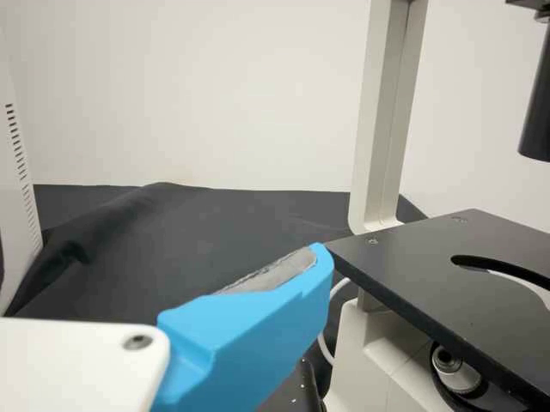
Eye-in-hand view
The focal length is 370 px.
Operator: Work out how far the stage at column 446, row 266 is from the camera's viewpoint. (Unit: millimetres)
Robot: It's about 256 millimetres away.
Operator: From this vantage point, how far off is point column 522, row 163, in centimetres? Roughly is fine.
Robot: Point column 522, row 163 sits about 104 centimetres away.
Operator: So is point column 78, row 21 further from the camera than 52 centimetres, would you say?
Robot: Yep
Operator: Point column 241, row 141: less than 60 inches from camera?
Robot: Yep
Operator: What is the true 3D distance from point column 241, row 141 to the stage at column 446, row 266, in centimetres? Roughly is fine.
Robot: Estimated: 98 centimetres.
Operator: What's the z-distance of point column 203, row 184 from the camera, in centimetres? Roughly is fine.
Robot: Approximately 125 centimetres.
